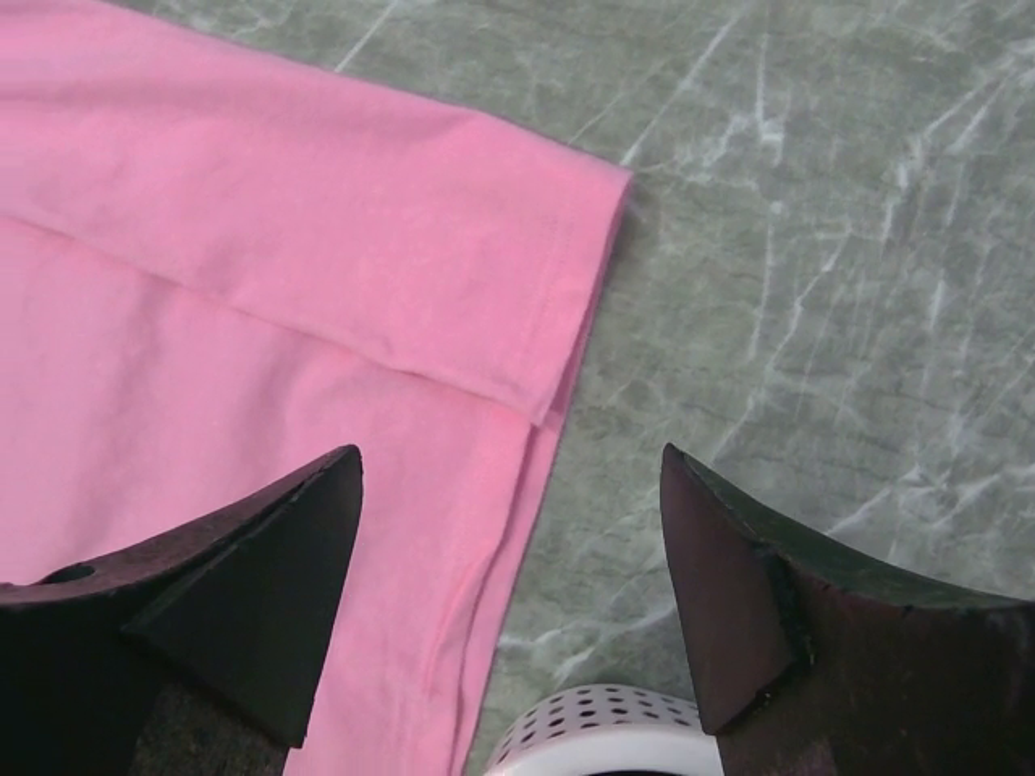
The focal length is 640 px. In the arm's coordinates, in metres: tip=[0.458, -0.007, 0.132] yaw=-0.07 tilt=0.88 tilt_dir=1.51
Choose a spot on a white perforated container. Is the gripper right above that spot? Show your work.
White perforated container: pixel (605, 734)
Going straight down, the gripper lands at: (521, 430)
Error right in the image ~ 0.027 m
Error up in the image ~ -0.083 m
Image right, in the arm's axes = (cos(yaw), sin(yaw)) = (cos(-0.07), sin(-0.07)) = (0.998, -0.070)
Image up, in the arm's axes = (-sin(yaw), cos(yaw)) = (0.070, 0.998)
Move = error right * image right + error up * image up = 0.027 * (0.998, -0.070) + (-0.083) * (0.070, 0.998) = (0.021, -0.085) m
New position = tip + move = (0.458, -0.007) + (0.021, -0.085) = (0.479, -0.092) m
Distance to move = sqrt(0.021**2 + (-0.085)**2) = 0.088 m
Lined up (within 0.02 m)? 0.088 >= 0.02, so no
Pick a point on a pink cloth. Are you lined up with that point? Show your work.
Pink cloth: pixel (270, 262)
Going straight down, the gripper lands at: (521, 430)
Error right in the image ~ -0.105 m
Error up in the image ~ 0.070 m
Image right, in the arm's axes = (cos(yaw), sin(yaw)) = (cos(-0.07), sin(-0.07)) = (0.998, -0.070)
Image up, in the arm's axes = (-sin(yaw), cos(yaw)) = (0.070, 0.998)
Move = error right * image right + error up * image up = -0.105 * (0.998, -0.070) + 0.070 * (0.070, 0.998) = (-0.100, 0.077) m
New position = tip + move = (0.458, -0.007) + (-0.100, 0.077) = (0.358, 0.070) m
Distance to move = sqrt((-0.100)**2 + 0.077**2) = 0.126 m
Lined up (within 0.02 m)? 0.126 >= 0.02, so no
